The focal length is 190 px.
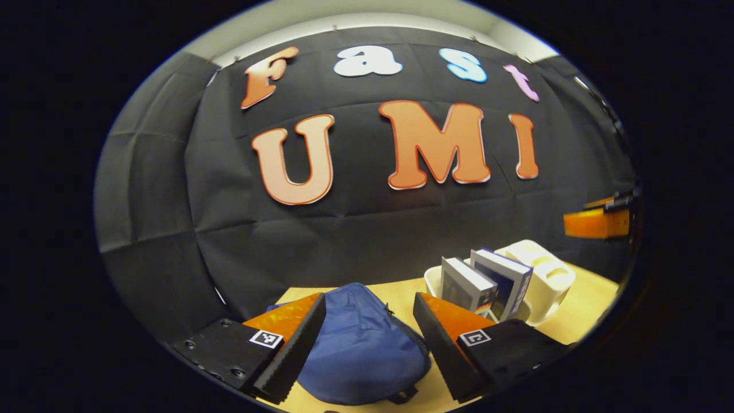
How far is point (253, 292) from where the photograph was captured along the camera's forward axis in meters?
0.612

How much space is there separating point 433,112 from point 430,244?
0.504m

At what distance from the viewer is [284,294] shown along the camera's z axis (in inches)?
25.51

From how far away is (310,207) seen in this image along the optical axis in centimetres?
56.8

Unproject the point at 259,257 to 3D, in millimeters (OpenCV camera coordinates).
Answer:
(-416, 214, 607)

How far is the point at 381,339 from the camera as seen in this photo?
0.315m

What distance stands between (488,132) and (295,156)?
2.203 ft

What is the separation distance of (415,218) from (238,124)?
0.776m

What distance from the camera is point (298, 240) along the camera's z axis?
0.594m

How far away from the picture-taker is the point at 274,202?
1.873 ft

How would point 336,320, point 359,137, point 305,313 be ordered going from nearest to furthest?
point 305,313 < point 336,320 < point 359,137

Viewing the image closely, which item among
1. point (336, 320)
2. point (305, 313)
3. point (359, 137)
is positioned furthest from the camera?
point (359, 137)

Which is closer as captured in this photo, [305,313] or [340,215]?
[305,313]

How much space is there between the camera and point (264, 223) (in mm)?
580

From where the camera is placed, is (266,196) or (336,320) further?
(266,196)

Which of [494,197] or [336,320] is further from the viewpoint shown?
[494,197]

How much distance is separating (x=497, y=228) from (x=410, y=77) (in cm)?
70.6

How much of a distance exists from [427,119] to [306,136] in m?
0.374

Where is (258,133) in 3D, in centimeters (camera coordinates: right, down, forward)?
(-37.4, -29.9, 51.1)

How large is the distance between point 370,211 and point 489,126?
0.560 meters

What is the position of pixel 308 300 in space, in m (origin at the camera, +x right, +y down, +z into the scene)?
(-0.044, 0.080, 0.120)

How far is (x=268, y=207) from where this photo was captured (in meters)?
0.572

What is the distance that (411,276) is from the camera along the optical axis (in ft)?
2.138
